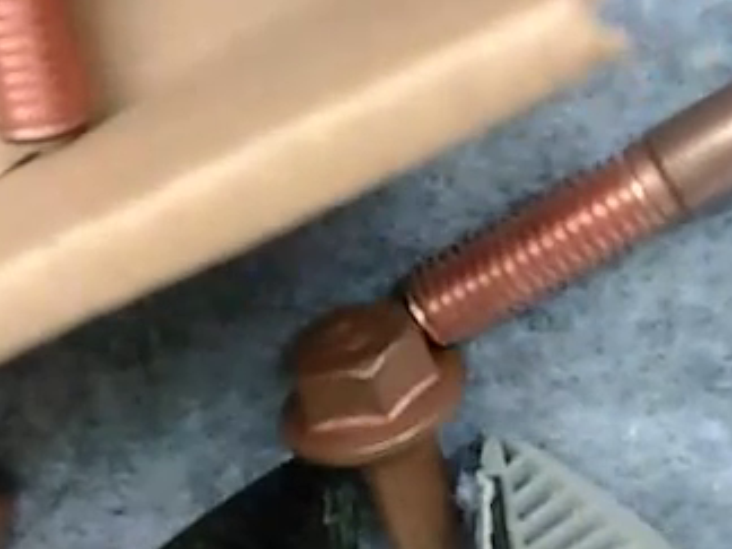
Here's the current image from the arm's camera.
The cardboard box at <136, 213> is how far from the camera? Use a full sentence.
The cardboard box at <136, 213> has a depth from the camera of 6.0 centimetres.
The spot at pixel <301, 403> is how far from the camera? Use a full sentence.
The spot at pixel <301, 403> has a depth from the camera of 10.8 centimetres.
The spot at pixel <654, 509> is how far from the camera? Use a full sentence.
The spot at pixel <654, 509> has a depth from the camera of 12.3 centimetres.
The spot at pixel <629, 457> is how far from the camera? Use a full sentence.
The spot at pixel <629, 457> has a depth from the camera of 12.1 centimetres.
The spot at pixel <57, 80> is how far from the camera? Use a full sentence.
The spot at pixel <57, 80> has a depth from the camera of 9.4 centimetres.
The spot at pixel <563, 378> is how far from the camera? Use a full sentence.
The spot at pixel <563, 378> has a depth from the camera of 11.8 centimetres.
